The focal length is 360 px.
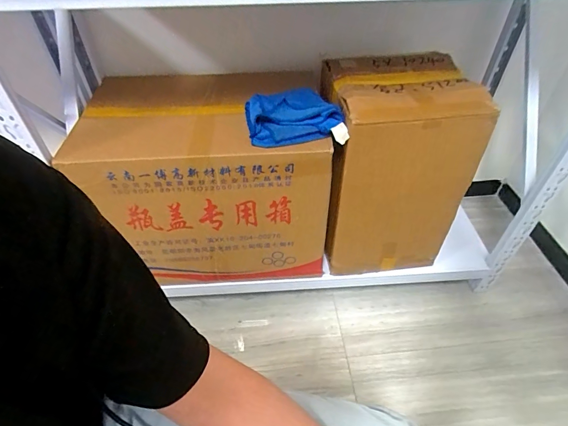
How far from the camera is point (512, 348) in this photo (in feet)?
3.51

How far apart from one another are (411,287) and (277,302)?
45.9 cm

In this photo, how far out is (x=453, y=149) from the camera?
79.2 cm

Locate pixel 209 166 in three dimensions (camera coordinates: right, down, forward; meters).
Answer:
(-0.158, -0.099, 0.763)

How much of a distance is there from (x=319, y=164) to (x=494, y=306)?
2.727ft

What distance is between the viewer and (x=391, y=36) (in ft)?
2.57

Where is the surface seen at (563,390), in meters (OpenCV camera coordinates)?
(0.779, 0.494, 1.004)

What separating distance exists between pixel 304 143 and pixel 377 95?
188mm

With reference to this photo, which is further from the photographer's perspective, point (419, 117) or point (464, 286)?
point (464, 286)

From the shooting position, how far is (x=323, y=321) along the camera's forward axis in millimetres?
1140

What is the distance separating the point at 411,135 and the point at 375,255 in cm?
39.9

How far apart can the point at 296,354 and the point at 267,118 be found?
705 millimetres

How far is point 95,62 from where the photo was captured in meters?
1.02

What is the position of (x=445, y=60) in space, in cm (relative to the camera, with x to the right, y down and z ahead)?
(39.2, -37.1, 87.7)

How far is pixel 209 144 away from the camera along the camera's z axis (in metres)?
0.75

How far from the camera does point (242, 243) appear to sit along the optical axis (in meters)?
0.94

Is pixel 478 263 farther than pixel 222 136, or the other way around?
pixel 478 263

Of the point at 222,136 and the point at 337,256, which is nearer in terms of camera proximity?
the point at 222,136

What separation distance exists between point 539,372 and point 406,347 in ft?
1.20

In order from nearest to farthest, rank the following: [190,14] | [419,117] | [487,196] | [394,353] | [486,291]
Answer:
[419,117] → [190,14] → [394,353] → [486,291] → [487,196]

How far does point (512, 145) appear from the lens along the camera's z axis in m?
1.31

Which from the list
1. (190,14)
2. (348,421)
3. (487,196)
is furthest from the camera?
(487,196)

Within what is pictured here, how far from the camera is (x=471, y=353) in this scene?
1.06 meters
